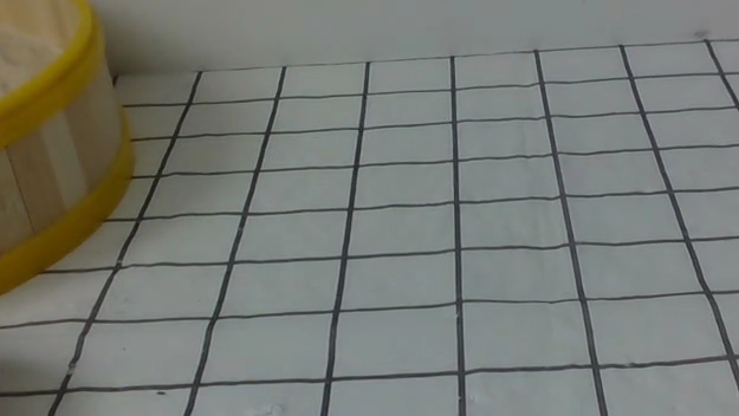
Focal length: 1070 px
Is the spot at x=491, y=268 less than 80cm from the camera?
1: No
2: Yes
2
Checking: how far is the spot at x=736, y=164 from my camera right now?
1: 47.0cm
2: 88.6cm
1
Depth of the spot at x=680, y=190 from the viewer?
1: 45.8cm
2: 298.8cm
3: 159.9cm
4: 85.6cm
1
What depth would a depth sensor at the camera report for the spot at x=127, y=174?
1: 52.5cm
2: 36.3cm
1
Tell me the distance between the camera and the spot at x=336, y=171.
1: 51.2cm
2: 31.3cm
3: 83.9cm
1
